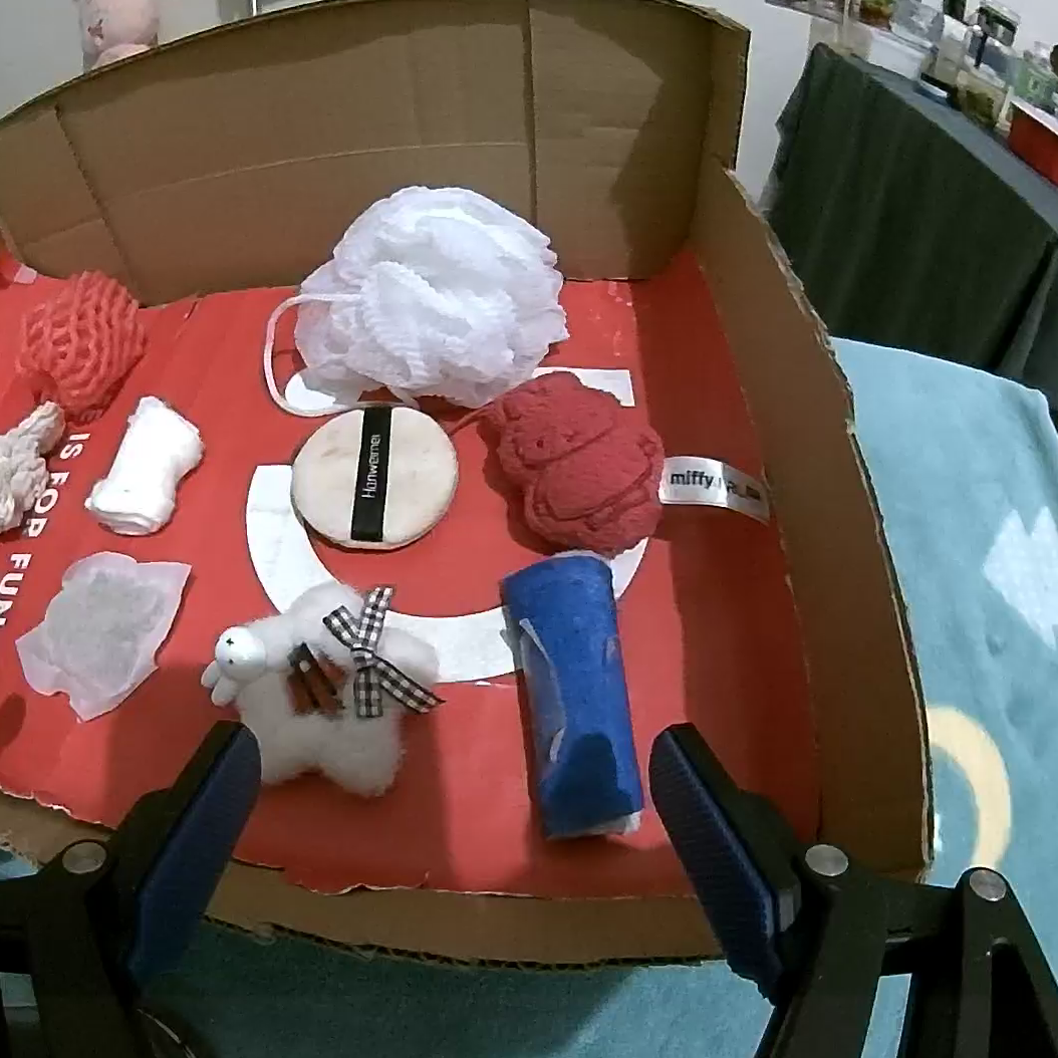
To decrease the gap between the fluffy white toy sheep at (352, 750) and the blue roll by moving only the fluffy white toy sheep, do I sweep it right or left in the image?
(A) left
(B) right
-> B
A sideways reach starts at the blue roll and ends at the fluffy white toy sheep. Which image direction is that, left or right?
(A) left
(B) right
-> A
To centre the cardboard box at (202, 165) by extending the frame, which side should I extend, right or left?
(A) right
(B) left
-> B
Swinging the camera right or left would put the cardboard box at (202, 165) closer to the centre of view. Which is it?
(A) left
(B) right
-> A
